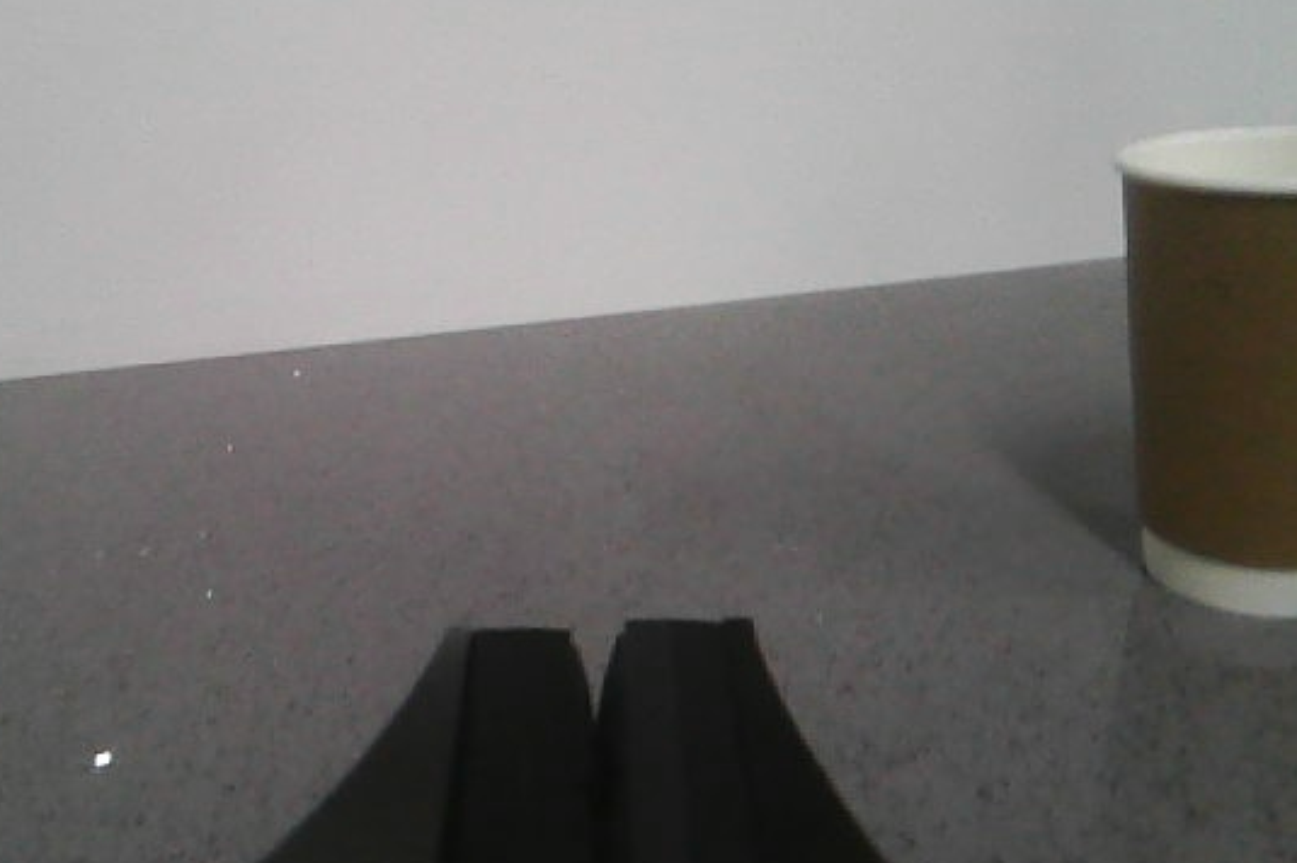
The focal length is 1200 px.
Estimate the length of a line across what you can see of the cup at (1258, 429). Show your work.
Real span ≈ 14.7 cm
Edges: (1258, 129), (1258, 614)
Apparent span = 614 − 129 = 485 px
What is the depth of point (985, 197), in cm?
71.5
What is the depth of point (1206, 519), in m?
0.35
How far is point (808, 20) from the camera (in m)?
0.67
